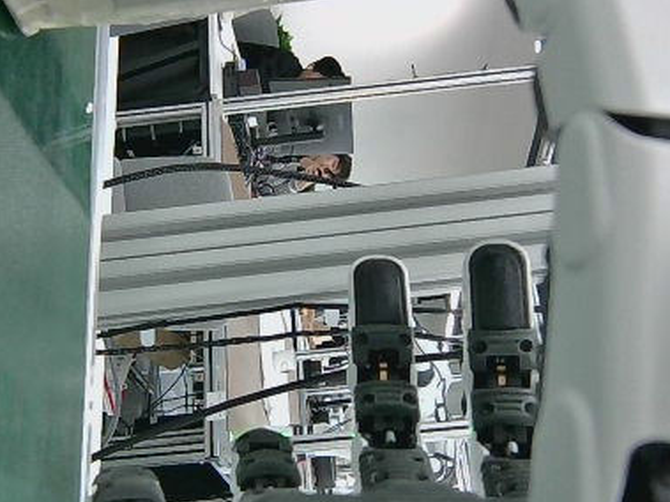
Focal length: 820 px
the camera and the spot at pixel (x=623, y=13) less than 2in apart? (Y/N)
N
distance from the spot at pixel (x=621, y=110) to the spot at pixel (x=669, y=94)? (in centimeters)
It's about 0.5cm.
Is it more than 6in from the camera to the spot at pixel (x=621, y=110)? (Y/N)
N
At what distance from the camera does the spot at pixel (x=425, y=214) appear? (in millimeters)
That's 456mm.
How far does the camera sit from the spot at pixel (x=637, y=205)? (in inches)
Close to 3.6in.
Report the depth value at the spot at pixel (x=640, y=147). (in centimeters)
Maybe 9.4cm.
